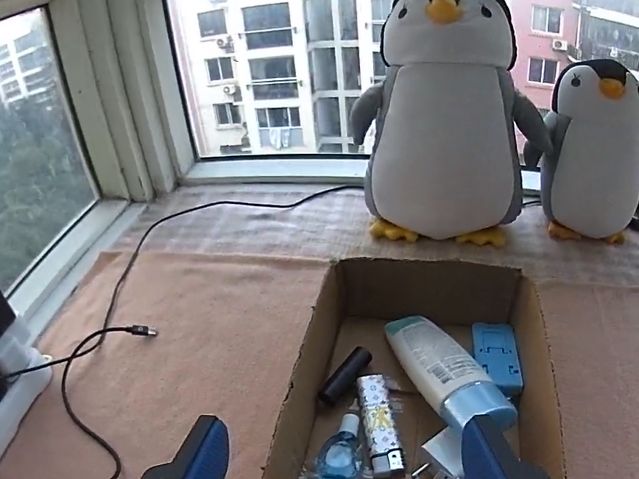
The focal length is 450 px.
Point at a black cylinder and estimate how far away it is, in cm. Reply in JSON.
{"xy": [347, 371], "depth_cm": 34.2}
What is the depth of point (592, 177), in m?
0.438
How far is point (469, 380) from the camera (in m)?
0.289
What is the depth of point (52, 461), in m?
0.307
